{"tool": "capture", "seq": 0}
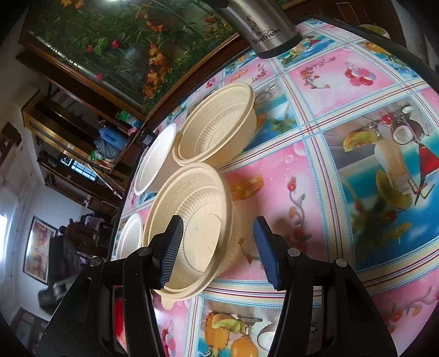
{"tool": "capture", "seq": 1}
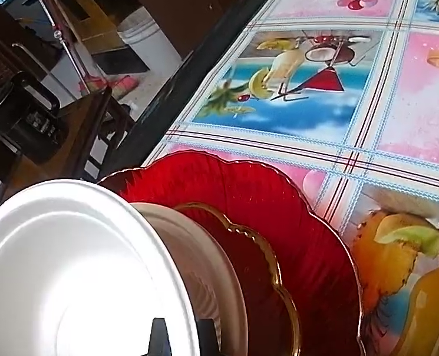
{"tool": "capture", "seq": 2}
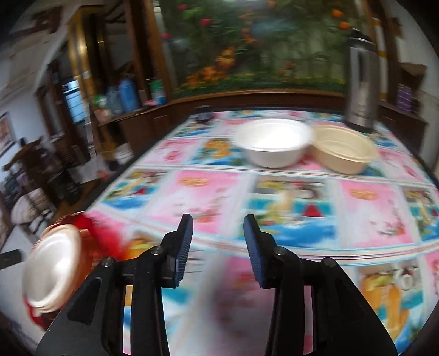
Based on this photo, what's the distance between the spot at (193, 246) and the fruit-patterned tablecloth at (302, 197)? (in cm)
15.1 centimeters.

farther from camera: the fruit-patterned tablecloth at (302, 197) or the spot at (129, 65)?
The spot at (129, 65).

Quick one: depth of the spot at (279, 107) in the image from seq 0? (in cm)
19.9 centimeters.

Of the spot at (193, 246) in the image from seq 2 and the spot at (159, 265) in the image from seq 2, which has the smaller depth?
The spot at (159, 265) in the image from seq 2.

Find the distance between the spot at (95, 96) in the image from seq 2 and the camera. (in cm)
141.6 centimeters.

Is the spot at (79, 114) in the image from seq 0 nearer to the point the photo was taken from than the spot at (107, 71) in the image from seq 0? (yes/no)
No.

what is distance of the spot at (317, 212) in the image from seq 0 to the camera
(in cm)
11.5 centimeters.

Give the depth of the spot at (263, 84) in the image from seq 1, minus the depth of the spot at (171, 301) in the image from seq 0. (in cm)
9.7 centimeters.

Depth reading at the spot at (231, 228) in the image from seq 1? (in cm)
15.9 centimeters.

